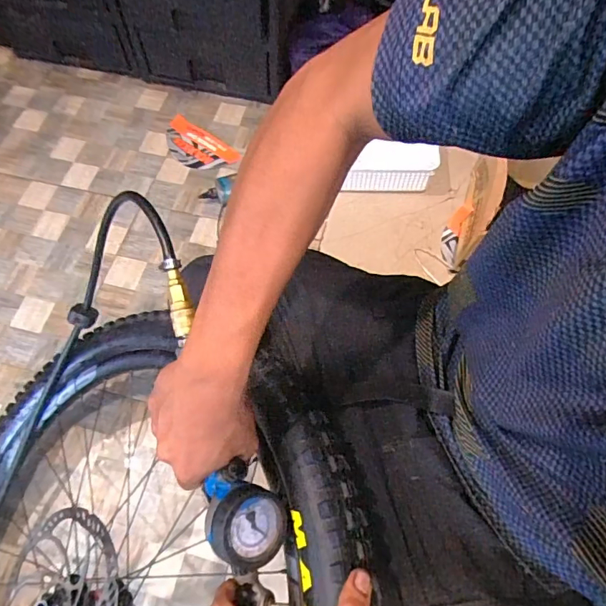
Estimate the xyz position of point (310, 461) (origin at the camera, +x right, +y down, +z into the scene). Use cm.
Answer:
(0.7, 14.1, 41.3)

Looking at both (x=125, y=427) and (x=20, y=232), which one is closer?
(x=125, y=427)

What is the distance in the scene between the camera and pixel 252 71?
42.64 inches

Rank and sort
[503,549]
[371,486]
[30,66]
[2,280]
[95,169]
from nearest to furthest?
1. [503,549]
2. [371,486]
3. [2,280]
4. [95,169]
5. [30,66]

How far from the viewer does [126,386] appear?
2.677 feet

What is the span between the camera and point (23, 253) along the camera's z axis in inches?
37.16

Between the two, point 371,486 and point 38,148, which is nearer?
point 371,486

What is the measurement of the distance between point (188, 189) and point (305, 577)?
826 millimetres

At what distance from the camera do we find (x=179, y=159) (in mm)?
1044

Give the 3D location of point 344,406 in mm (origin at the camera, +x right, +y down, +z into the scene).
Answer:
(43, 107, 480)

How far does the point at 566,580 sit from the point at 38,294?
0.937 meters

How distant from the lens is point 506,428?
34.7cm

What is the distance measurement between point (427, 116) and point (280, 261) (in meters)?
0.140

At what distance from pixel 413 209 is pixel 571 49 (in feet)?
2.568

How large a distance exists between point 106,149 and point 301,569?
101.0 centimetres

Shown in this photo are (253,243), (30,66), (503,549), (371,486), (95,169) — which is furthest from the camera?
(30,66)

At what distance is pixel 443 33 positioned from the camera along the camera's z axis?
24.1 centimetres

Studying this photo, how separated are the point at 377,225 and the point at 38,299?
69.6 centimetres

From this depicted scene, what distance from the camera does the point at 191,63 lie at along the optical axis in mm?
1076

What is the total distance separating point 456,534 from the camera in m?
0.420

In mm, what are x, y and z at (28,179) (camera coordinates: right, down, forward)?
(-615, -277, 1016)

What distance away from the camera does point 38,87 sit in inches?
45.42

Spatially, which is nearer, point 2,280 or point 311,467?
point 311,467
